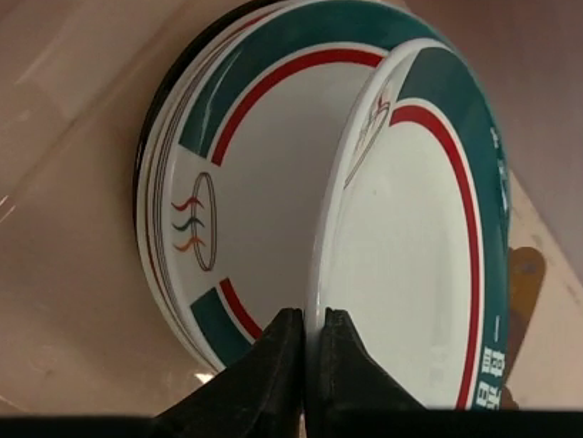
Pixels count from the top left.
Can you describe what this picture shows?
A dark gripper tilts a white, teal and red plate above a stack of similar plates on a pale, shiny surface.
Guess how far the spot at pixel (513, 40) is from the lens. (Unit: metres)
0.306
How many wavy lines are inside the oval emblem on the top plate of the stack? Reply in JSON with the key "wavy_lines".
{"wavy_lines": 3}
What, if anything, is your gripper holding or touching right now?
My gripper is holding the rim of a white plate with a teal and red border.
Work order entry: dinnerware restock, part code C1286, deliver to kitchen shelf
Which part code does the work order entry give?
The part code given is C1286.
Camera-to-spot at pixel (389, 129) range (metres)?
0.206
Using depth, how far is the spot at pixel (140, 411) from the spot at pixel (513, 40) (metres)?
0.284
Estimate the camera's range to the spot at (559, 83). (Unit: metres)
0.300
